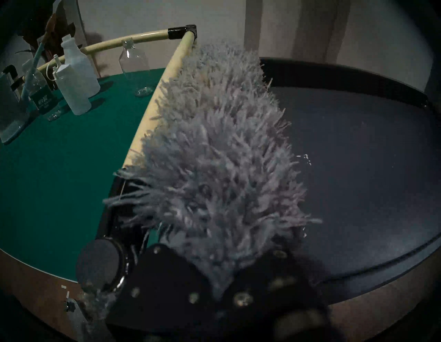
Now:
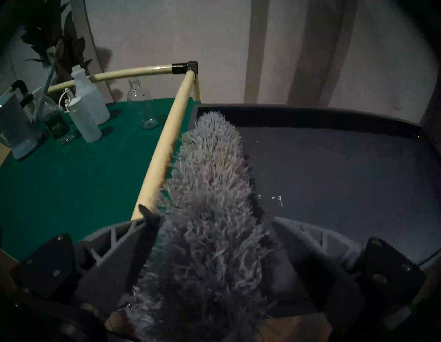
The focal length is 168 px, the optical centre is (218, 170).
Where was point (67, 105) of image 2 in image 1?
[55, 72]
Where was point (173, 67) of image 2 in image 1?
[169, 31]
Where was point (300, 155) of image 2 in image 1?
[318, 113]
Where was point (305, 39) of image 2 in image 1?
[302, 19]
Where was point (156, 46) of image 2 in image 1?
[148, 28]
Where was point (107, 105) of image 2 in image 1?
[97, 79]
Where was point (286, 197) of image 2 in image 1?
[311, 154]
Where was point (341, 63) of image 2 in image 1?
[339, 43]
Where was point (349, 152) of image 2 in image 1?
[366, 113]
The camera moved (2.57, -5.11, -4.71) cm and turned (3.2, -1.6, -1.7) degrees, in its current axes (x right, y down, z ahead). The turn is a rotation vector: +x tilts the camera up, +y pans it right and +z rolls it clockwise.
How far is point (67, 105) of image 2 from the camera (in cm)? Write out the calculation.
Match in image 1: (55, 72)
Lens distortion: too large to triangulate
Estimated depth ≈ 35.2 cm
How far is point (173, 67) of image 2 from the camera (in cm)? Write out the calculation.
Match in image 1: (169, 31)
Lens distortion: too large to triangulate
Estimated depth ≈ 48.6 cm
